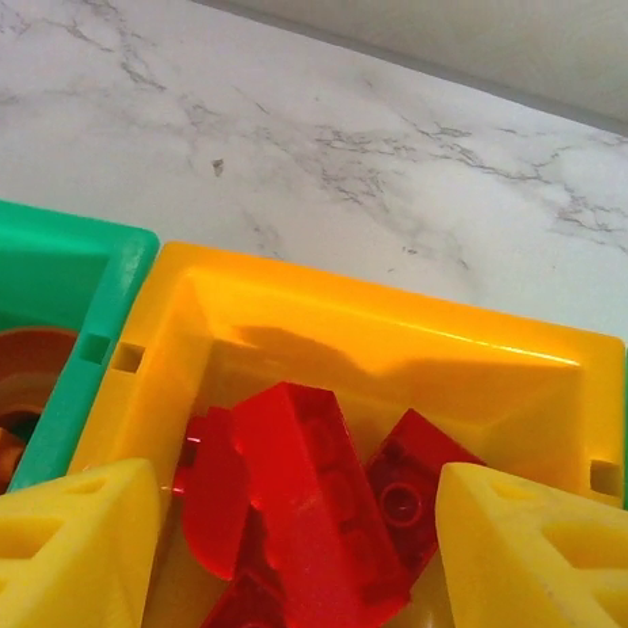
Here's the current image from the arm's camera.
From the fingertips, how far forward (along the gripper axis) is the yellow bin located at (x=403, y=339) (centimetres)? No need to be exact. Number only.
5
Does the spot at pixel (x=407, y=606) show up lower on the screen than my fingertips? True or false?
true
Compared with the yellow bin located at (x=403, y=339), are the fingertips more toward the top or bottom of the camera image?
bottom
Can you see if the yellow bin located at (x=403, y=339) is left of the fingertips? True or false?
false
